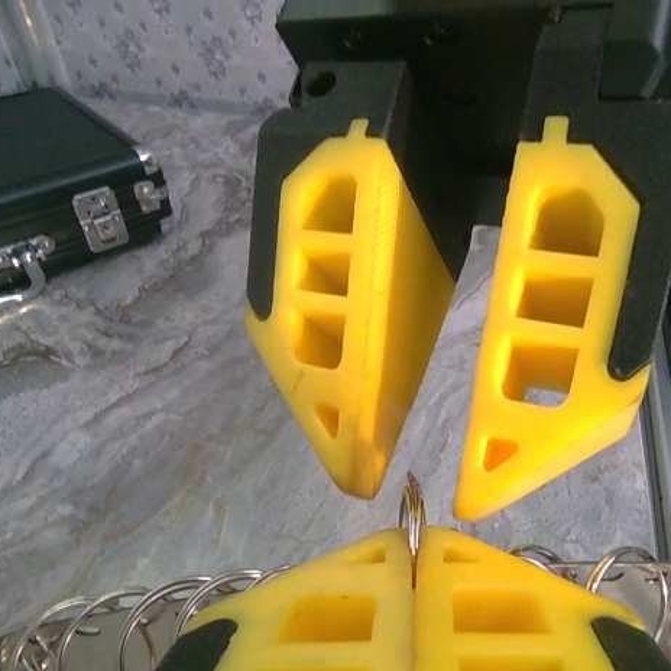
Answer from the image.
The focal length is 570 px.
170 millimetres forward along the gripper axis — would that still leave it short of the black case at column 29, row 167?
Yes.

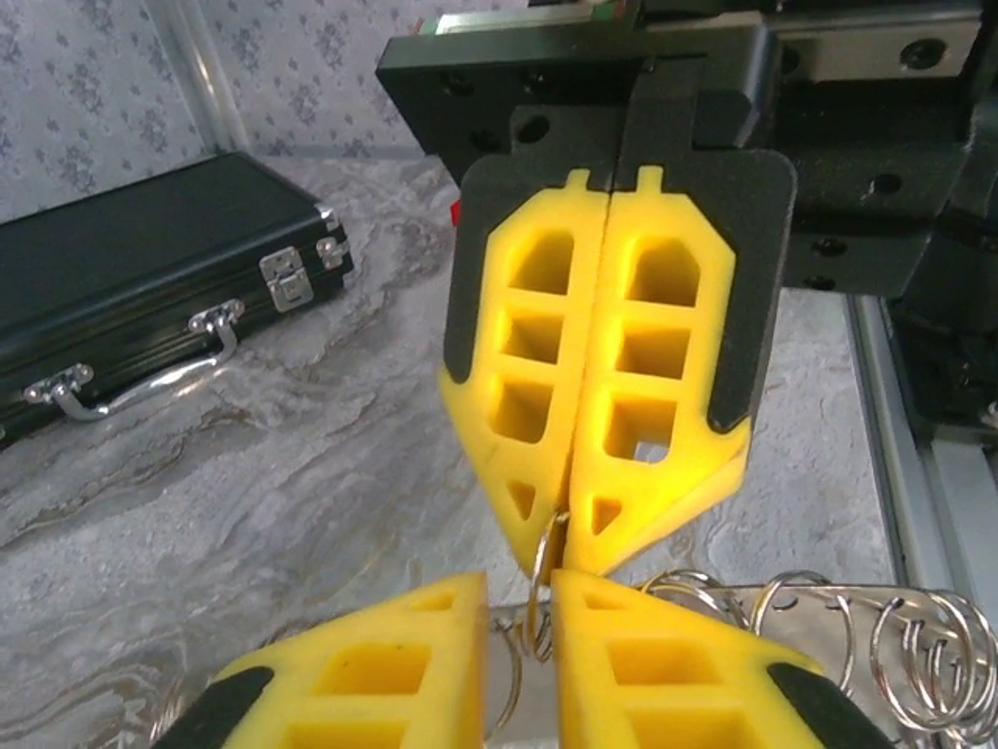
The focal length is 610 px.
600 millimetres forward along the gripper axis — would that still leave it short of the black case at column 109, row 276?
No.

